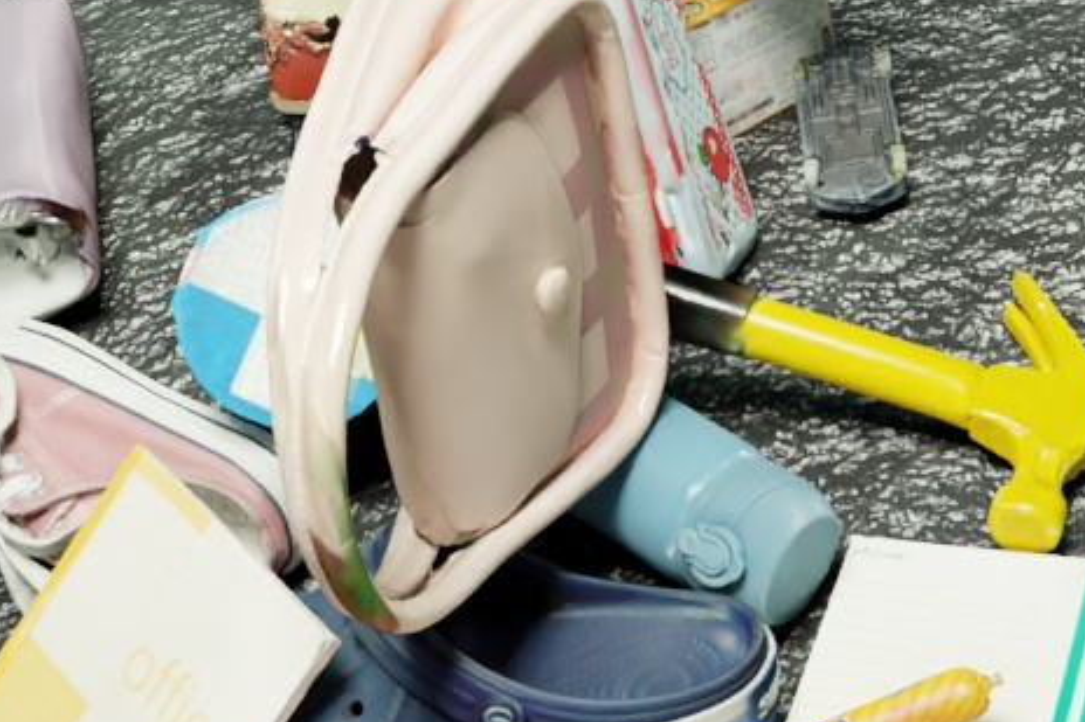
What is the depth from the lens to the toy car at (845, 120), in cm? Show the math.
Edges: (834, 47), (863, 217)
Physical size across the line of sight ≈ 8.1 cm
Size in the image = √((863 − 834)² + (217 − 47)²) = 172 px
Focal length ≈ 2150 px
Distance = focal length × physical size / size in the image = 2150 × 8.1 / 172 = 101.2 cm
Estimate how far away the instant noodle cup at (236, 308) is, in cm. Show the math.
Edges: (237, 206), (347, 417)
Physical size across the line of sight ≈ 10.3 cm
Size in the image = √((347 − 237)² + (417 − 206)²) = 238 px
Distance = focal length × physical size / size in the image = 2150 × 10.3 / 238 = 93.0 cm
